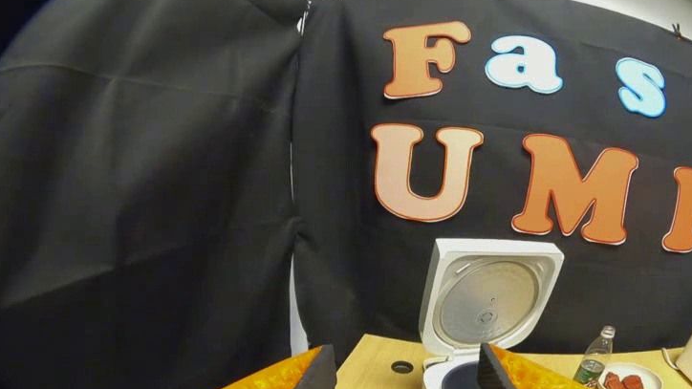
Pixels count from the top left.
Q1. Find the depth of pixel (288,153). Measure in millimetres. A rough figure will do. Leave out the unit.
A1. 1029

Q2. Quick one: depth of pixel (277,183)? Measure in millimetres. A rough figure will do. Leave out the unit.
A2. 985

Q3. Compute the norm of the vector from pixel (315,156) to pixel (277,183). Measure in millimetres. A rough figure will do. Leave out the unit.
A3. 159

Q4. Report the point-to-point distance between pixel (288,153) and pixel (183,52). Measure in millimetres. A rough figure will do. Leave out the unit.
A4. 546

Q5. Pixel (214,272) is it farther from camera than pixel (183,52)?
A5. yes

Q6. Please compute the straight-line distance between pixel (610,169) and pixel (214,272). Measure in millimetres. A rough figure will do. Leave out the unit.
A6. 1131

